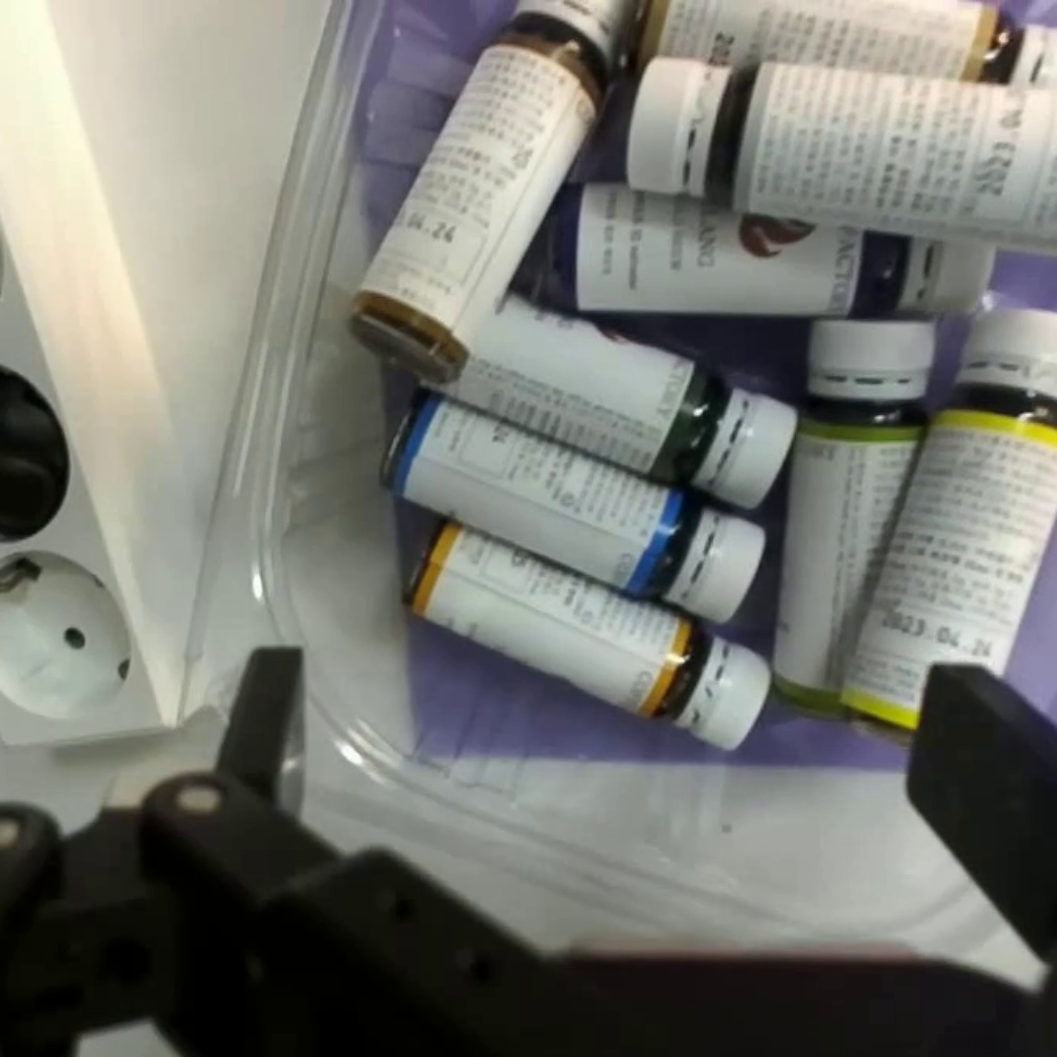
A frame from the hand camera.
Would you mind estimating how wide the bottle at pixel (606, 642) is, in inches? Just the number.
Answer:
0.9
